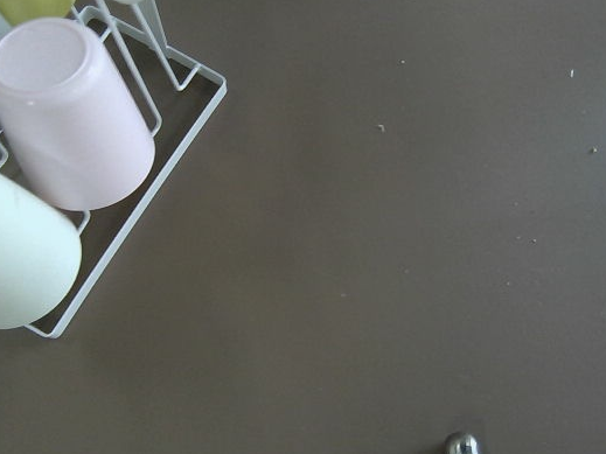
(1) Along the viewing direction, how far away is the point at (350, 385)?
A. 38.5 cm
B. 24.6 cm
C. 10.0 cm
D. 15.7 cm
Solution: A. 38.5 cm
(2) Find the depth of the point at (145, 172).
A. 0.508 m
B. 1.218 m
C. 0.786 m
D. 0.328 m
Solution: D. 0.328 m
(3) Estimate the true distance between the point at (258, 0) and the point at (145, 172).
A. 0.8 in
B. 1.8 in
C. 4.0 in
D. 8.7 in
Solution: D. 8.7 in
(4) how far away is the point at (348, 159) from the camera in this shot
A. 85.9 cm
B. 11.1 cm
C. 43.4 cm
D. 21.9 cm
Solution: C. 43.4 cm
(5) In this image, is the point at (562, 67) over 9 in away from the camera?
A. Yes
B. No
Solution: A. Yes
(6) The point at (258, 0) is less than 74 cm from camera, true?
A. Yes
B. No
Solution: A. Yes
